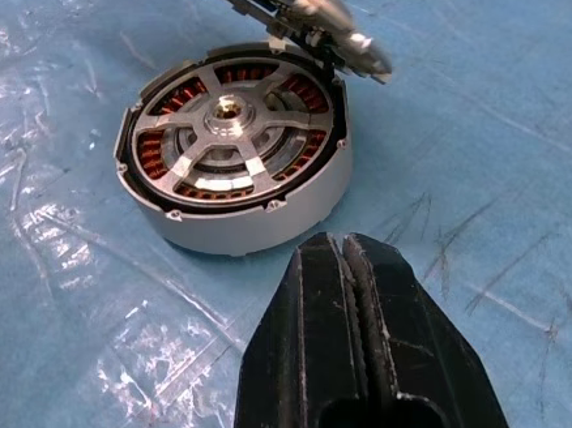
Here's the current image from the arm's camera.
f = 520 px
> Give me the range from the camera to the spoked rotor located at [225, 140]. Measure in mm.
About 191 mm from the camera.
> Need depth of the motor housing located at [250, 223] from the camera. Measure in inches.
The motor housing located at [250, 223] sits about 6.9 in away.
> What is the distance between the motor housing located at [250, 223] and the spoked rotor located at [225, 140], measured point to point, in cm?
approx 3.5 cm
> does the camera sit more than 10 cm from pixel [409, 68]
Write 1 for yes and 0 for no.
1
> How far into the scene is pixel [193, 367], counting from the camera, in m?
Roughly 0.176 m from the viewpoint.
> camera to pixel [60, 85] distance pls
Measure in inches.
About 11.2 in from the camera.
